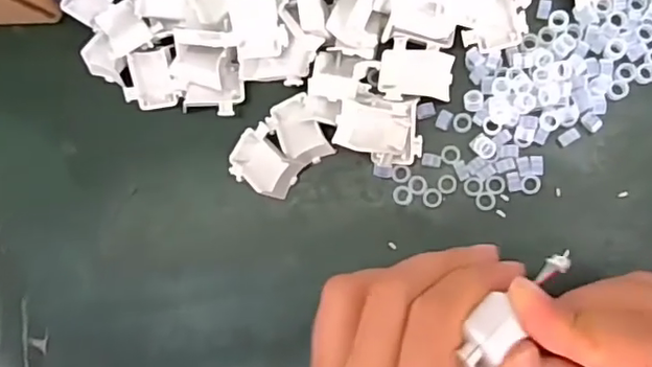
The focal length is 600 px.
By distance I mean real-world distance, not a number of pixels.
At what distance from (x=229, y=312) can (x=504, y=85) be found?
0.168 m

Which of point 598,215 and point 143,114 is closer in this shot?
point 598,215

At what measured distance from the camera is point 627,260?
10.05 inches

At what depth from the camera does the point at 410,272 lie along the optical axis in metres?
0.205

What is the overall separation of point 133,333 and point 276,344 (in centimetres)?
7.3

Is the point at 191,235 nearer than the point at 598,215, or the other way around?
the point at 598,215

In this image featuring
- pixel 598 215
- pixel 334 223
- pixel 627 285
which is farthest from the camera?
pixel 334 223

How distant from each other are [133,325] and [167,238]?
0.149 feet

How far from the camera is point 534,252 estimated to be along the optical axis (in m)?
0.265

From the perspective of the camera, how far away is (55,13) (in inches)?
12.88

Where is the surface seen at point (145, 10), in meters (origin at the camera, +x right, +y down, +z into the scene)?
(-0.087, -0.084, 0.295)

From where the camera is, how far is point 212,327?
11.66 inches

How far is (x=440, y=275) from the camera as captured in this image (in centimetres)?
20.3

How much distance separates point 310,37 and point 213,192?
9.1 cm

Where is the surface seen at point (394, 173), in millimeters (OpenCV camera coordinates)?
(32, -5, 280)

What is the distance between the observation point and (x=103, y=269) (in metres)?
0.316

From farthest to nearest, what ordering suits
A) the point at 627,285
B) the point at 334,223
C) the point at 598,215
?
the point at 334,223 → the point at 598,215 → the point at 627,285

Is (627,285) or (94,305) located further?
(94,305)

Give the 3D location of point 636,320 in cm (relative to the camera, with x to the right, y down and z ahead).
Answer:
(9.6, 4.2, 18.0)

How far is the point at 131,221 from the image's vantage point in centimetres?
31.5

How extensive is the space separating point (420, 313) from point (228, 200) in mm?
133

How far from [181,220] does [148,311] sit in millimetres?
47

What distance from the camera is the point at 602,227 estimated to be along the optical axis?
25.8cm
